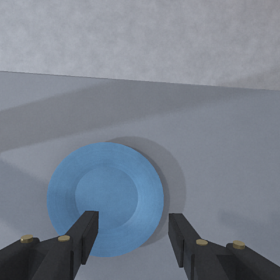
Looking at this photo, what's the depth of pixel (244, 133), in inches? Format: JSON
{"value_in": 12.3}
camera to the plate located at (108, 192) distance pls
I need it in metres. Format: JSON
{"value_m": 0.306}
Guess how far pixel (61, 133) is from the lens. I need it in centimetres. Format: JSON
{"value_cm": 30.4}
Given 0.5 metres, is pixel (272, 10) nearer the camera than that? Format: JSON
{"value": false}
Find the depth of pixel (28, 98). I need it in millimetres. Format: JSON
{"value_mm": 300}
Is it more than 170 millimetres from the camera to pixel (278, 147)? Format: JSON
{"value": true}
